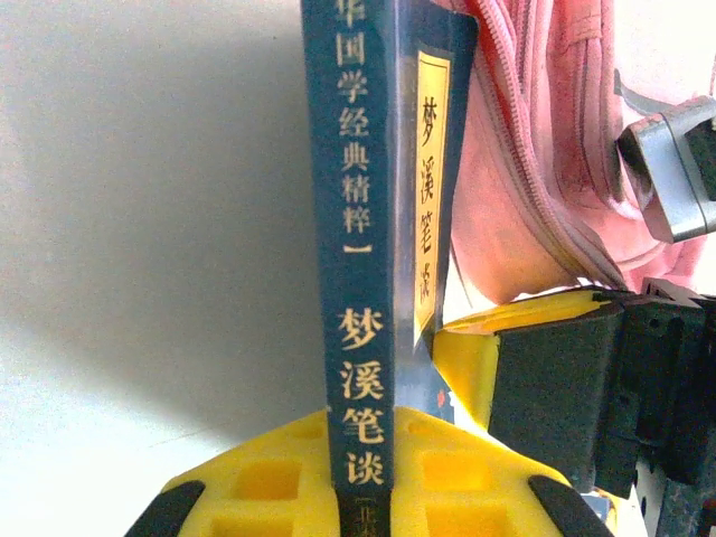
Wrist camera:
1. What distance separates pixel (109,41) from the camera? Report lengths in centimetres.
roughly 9.2 cm
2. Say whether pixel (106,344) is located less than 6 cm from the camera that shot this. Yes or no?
no
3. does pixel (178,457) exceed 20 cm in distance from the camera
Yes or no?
no
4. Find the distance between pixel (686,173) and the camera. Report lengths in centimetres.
roughly 14.9 cm
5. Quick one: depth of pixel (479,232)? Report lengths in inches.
roughly 7.0 in
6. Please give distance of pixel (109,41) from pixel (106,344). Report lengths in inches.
roughly 2.6 in
